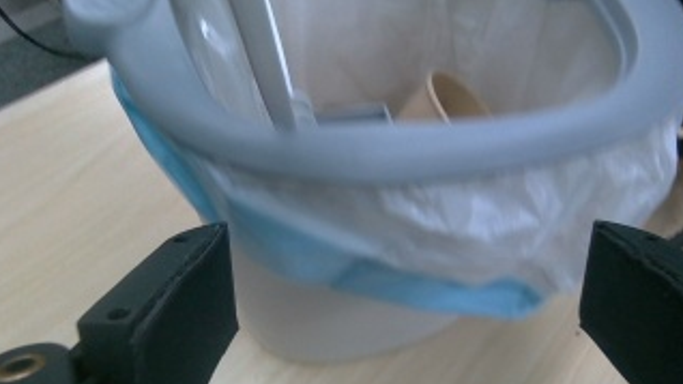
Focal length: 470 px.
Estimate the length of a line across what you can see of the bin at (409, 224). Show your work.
Actual size ≈ 17.5 cm
Opposite edges: (157, 160), (675, 160)
Size in the image = 675 - 157 = 518 px
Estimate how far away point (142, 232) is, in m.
0.371
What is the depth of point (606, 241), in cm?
8.9
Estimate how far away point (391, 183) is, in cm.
12.6
